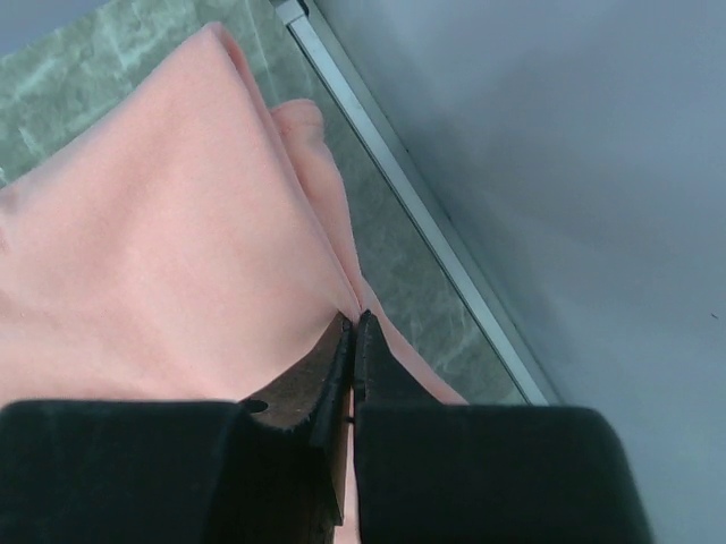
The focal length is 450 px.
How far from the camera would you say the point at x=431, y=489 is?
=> 30mm.
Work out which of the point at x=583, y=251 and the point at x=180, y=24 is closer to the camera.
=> The point at x=583, y=251.
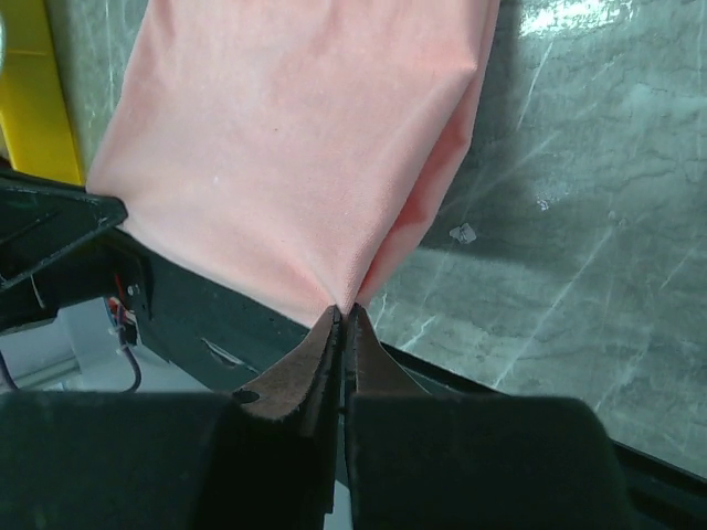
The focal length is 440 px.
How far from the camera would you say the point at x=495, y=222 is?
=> 183mm.
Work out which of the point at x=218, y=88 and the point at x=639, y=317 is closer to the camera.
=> The point at x=639, y=317.
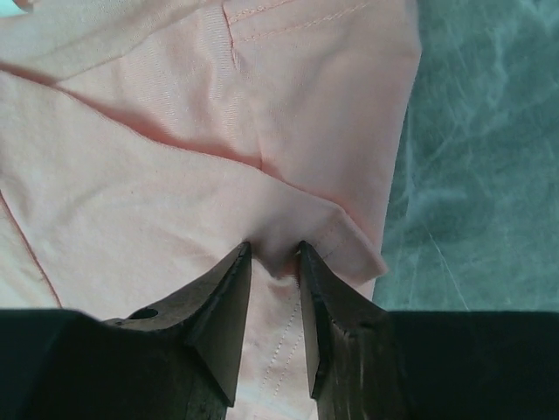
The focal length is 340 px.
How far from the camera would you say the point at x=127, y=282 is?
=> 173mm.
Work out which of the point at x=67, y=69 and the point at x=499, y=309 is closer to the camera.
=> The point at x=67, y=69.
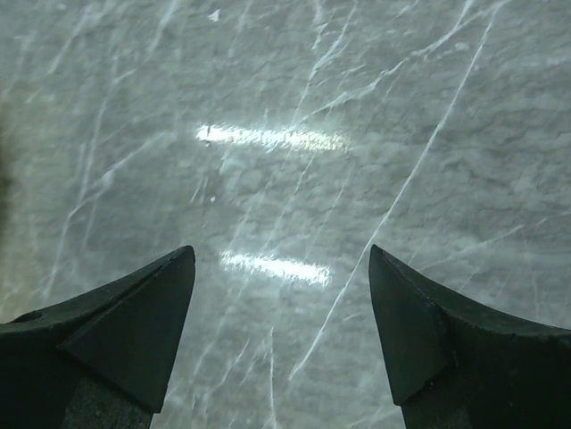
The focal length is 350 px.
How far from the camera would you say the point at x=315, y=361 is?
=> 301mm.
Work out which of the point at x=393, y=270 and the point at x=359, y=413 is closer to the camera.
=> The point at x=393, y=270.
